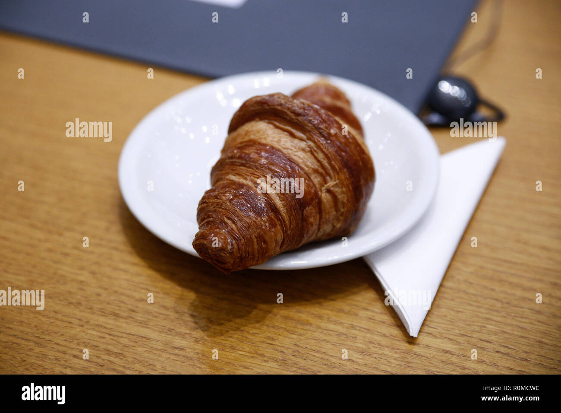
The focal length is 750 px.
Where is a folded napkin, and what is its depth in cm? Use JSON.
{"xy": [435, 233], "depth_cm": 41.1}
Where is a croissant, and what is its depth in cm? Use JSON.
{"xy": [285, 179], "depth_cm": 36.5}
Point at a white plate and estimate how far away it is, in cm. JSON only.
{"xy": [204, 134], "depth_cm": 46.8}
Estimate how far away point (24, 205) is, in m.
0.442
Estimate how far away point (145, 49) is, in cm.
58.3
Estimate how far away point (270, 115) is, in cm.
38.6
